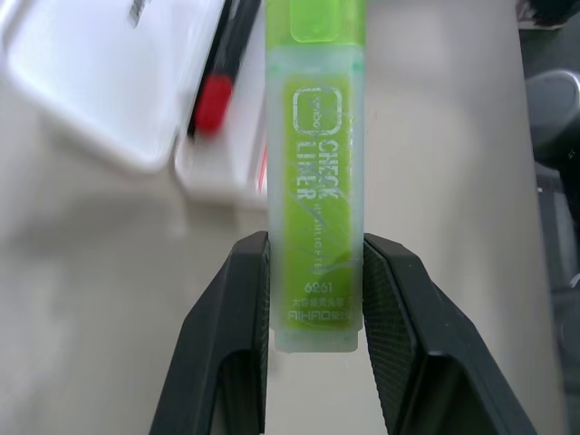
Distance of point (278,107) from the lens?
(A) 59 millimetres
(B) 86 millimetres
(B) 86 millimetres
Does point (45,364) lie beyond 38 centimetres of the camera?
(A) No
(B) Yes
(A) No
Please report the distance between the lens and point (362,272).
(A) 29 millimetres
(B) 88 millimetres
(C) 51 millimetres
(B) 88 millimetres
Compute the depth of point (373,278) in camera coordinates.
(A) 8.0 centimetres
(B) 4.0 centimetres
(A) 8.0 centimetres
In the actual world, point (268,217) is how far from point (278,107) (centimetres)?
2.7 centimetres
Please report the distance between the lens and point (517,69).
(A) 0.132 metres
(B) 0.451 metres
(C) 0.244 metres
(C) 0.244 metres
